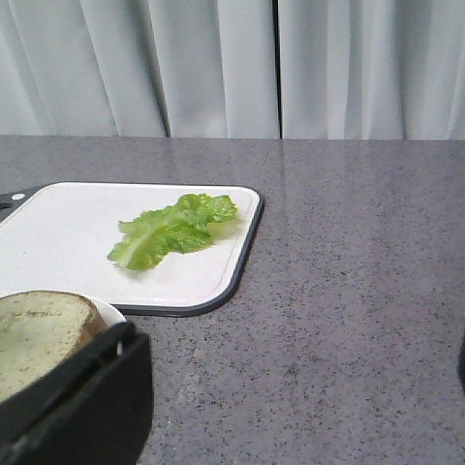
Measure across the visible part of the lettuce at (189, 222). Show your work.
Real size ≈ 14.5 cm
Edges: (108, 254), (235, 205)
Size in pixels = √((235 − 108)² + (254 − 205)²) = 136 px
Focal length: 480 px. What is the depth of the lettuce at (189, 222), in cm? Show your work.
Distance from the camera = focal length × real size ÷ size in pixels = 480 × 14.5 ÷ 136 = 51.2 cm
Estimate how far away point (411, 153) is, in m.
0.731
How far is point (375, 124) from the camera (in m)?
0.769
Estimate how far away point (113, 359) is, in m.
0.097
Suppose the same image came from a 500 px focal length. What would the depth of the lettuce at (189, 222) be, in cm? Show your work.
Distance from the camera = focal length × real size ÷ size in pixels = 500 × 14.5 ÷ 136 = 53.3 cm
